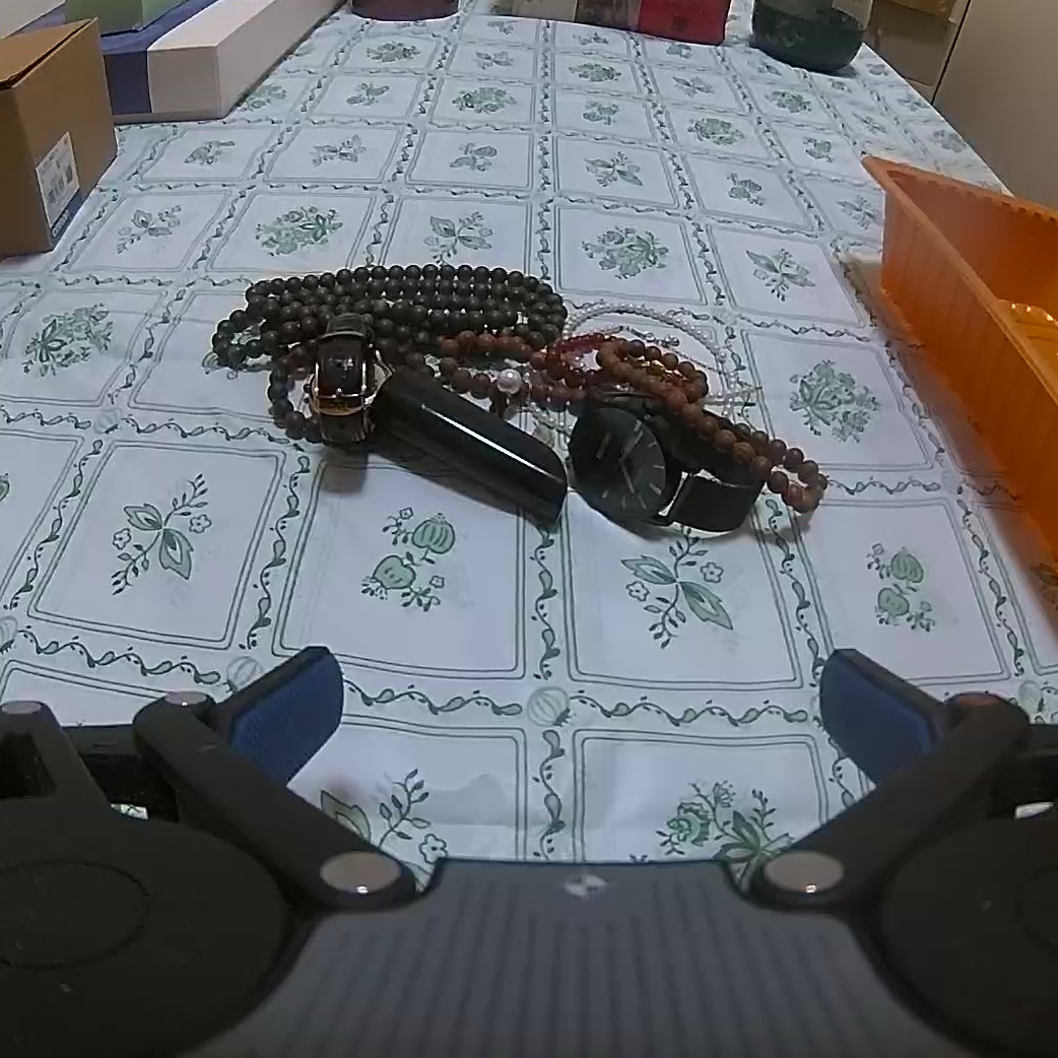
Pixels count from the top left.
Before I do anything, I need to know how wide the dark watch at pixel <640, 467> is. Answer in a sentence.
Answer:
The width across the dark watch at pixel <640, 467> works out to 38 mm.
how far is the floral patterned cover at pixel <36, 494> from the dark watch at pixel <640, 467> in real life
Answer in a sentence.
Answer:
A string stretched from the dark watch at pixel <640, 467> to the floral patterned cover at pixel <36, 494> would measure 215 mm.
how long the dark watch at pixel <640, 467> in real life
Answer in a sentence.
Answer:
The real-world length of the dark watch at pixel <640, 467> comes to approximately 63 mm.
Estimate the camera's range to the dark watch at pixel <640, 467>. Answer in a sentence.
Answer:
The z-distance from the camera to the dark watch at pixel <640, 467> is 246 mm.
